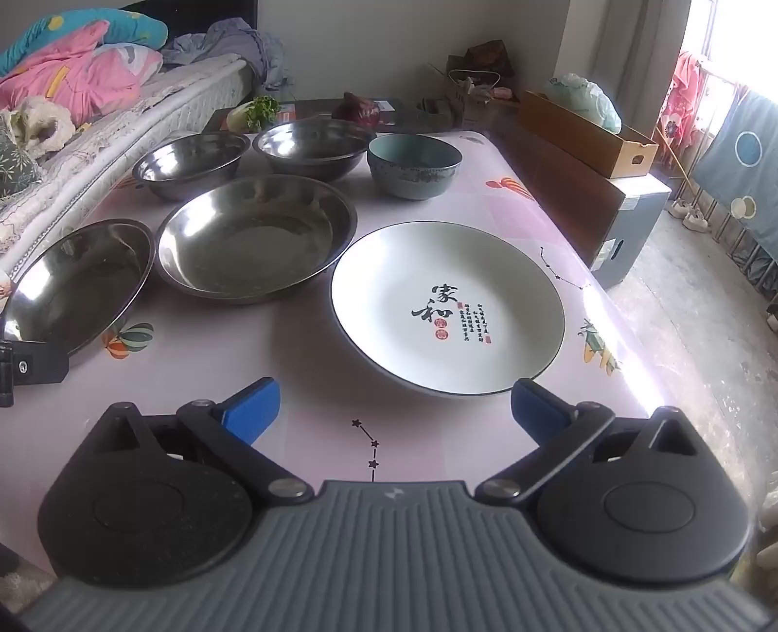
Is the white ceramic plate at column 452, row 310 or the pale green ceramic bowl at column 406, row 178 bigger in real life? The white ceramic plate
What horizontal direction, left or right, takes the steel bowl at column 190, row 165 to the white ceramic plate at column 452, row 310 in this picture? Right
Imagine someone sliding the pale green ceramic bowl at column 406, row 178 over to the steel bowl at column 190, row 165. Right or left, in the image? Left
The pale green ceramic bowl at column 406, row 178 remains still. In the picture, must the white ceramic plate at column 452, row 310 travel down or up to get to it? Up
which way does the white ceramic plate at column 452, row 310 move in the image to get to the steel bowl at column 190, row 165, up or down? Up
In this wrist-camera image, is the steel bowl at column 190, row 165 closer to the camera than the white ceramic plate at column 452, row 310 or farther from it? Farther
